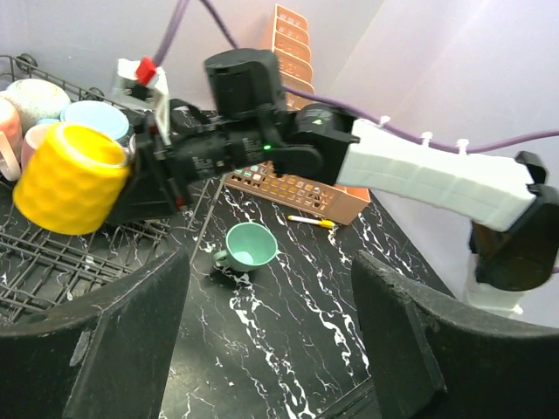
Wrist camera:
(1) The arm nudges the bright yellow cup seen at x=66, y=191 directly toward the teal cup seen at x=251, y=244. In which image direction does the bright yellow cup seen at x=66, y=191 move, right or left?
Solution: right
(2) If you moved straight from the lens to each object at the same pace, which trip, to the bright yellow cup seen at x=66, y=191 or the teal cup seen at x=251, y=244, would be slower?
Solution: the teal cup
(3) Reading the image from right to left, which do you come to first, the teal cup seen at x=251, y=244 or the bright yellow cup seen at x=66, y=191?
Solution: the teal cup
